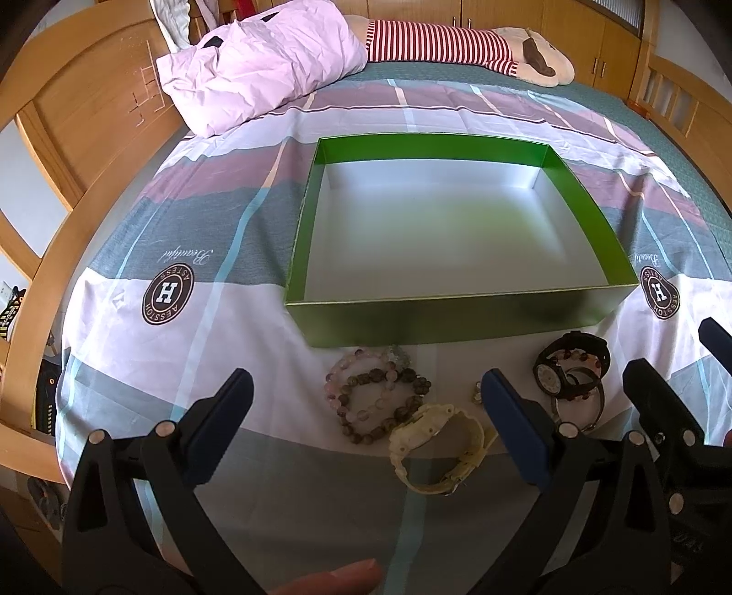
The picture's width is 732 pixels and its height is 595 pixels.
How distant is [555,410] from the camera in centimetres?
17.5

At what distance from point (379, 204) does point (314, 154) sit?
0.308ft

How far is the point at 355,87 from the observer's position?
1.820 ft

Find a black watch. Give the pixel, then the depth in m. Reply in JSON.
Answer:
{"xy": [572, 366], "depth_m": 0.193}

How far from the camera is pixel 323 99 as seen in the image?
524mm

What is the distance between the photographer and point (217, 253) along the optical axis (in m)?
0.291

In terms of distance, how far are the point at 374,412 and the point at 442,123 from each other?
46.8 centimetres

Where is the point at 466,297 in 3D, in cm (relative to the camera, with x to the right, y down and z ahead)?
(5.9, 0.4, 15.7)

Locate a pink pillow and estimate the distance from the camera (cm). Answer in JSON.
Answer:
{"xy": [261, 64], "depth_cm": 44.1}

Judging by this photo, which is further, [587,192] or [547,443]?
[587,192]

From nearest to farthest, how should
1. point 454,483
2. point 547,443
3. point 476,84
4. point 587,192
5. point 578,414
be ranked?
point 547,443, point 454,483, point 578,414, point 587,192, point 476,84

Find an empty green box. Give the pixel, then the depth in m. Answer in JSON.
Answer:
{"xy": [458, 316], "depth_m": 0.178}

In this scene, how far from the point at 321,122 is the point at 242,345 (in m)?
0.421

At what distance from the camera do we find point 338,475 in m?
0.170

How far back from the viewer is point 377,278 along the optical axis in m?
0.256

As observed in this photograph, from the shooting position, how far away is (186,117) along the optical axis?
434 millimetres

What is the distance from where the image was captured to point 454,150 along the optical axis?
280 mm

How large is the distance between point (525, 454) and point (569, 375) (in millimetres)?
179

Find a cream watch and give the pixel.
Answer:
(439,440)

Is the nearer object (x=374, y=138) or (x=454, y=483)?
(x=454, y=483)

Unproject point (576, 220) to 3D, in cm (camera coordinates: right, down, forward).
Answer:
(22.7, -7.6, 23.4)
